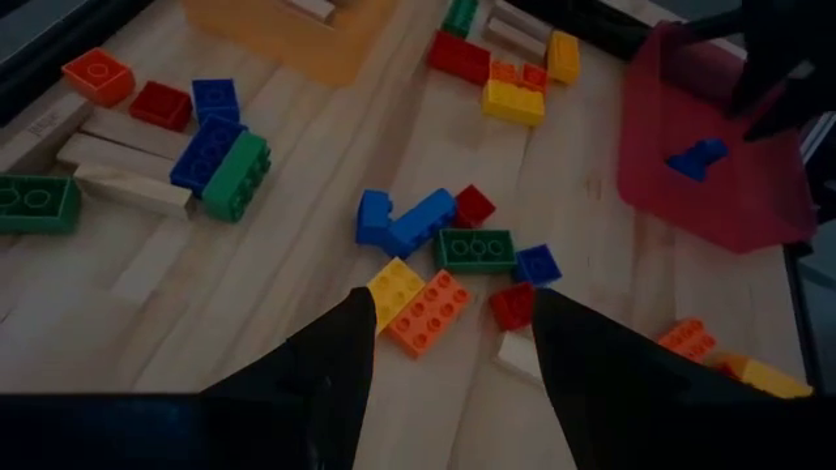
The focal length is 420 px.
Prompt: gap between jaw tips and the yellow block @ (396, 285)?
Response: 8.2 in

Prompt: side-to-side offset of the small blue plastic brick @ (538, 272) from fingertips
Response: Right 3.4 in

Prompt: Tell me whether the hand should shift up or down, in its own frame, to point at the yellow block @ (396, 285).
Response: Down

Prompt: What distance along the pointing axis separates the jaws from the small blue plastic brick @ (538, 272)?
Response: 8.9 in

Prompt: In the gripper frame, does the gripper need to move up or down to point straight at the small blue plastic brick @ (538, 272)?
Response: Down

